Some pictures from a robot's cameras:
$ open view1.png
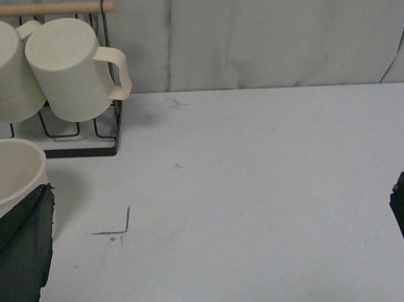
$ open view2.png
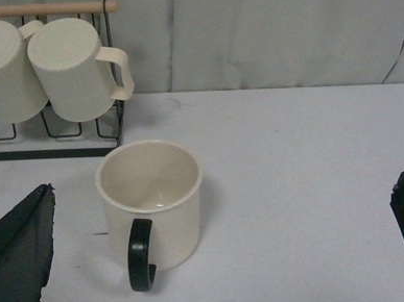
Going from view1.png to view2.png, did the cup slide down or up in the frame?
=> down
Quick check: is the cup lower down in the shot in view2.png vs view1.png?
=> yes
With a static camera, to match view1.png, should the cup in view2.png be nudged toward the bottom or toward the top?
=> toward the top
